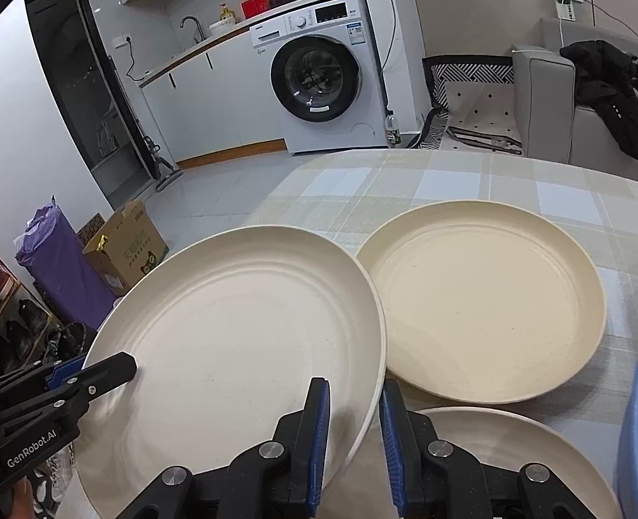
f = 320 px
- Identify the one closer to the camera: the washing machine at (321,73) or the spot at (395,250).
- The spot at (395,250)
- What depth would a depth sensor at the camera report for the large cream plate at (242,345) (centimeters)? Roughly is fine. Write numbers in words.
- Seventeen centimetres
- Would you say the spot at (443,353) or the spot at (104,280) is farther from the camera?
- The spot at (104,280)
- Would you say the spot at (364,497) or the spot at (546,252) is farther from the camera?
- The spot at (546,252)
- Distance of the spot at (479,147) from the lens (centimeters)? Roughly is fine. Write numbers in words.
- One hundred fifty-two centimetres
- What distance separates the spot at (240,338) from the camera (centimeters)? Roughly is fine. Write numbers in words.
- Seventeen centimetres
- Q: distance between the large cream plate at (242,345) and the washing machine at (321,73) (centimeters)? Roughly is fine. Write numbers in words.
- One hundred eighty-seven centimetres
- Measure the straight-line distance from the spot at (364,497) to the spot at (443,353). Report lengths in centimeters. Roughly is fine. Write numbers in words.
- Eleven centimetres
